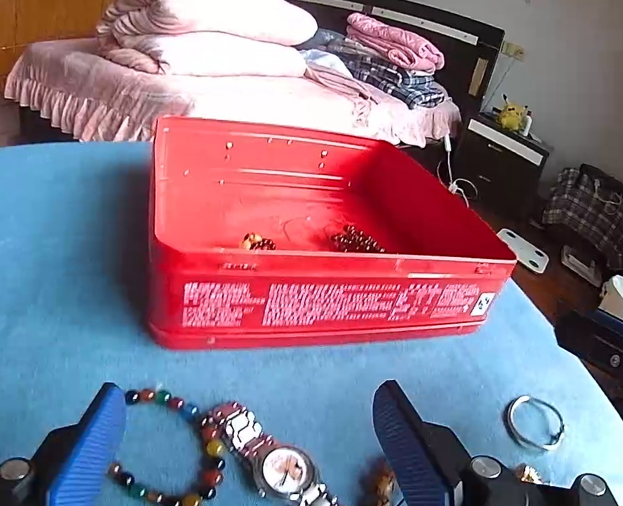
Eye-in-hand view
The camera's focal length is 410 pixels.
Query: please estimate depth for point [353, 309]
A rough figure will do. Reply in plain English.
Result: The depth is 0.2 meters.
Query: So how far away from us is point [77, 292] in this picture? A rough figure will do. Reply in plain English.
Result: It's roughly 0.2 meters from the lens.
Query: Find the distance between point [0, 398] and point [353, 309]. A rough figure will do. Reply in plain English.
Result: Around 0.2 meters, point to point.
Query: What's the distance from my viewpoint to point [489, 55]? A rough figure will do. Reply in plain English.
Result: 2.1 meters.
Query: For this photo, is point [344, 129] or point [490, 90] closer to the camera? Reply in plain English.
Result: Closer: point [344, 129]
Query: Please tell me the depth of point [462, 111] as seen from the camera. A rough figure will do. Reply in plain English.
Result: Estimated at 2.3 meters.
